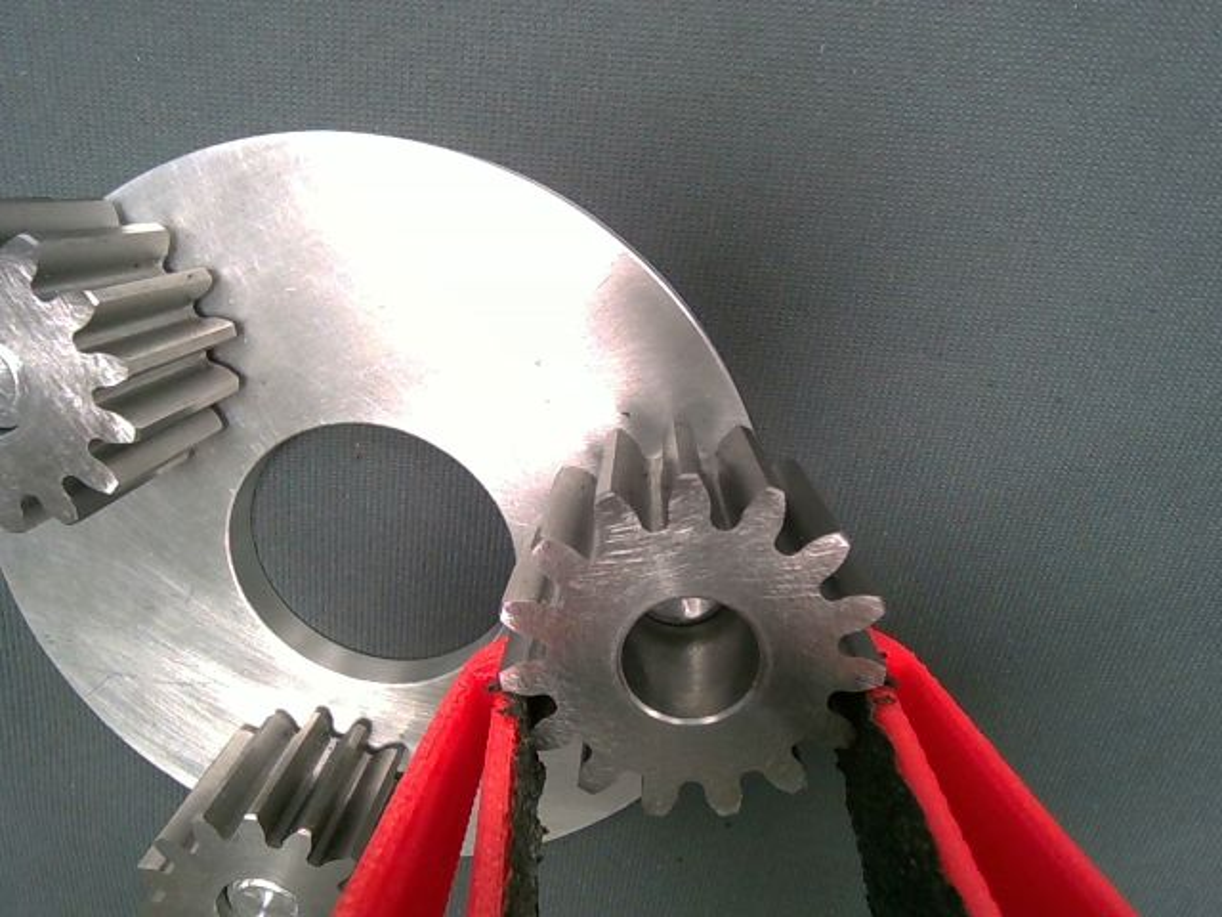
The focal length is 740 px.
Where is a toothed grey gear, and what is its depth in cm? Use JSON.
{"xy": [638, 554], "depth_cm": 7.3}
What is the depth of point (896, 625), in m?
0.137
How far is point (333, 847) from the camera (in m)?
0.119
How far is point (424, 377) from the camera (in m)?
0.114
